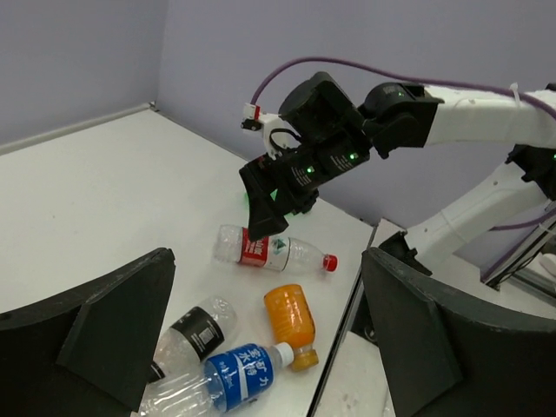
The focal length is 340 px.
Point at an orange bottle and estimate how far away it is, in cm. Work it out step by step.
Pixel: (292, 323)
Edge pixels: (281, 287), (305, 368)
Size in the image = √((305 - 281)² + (368 - 287)²) = 84 px
Real size ≈ 11.6 cm
Distance from the camera = focal length · real size / size in the image = 340 · 11.6 / 84 = 47.0 cm
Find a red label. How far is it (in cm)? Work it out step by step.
Pixel: (254, 251)
Edge pixels: (241, 246), (267, 249)
Size in the image = √((267 - 241)² + (249 - 246)²) = 26 px
Real size ≈ 4.5 cm
Distance from the camera = focal length · real size / size in the image = 340 · 4.5 / 26 = 58.8 cm
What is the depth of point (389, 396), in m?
0.498
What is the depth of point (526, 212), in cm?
70.1
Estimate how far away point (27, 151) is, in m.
0.663
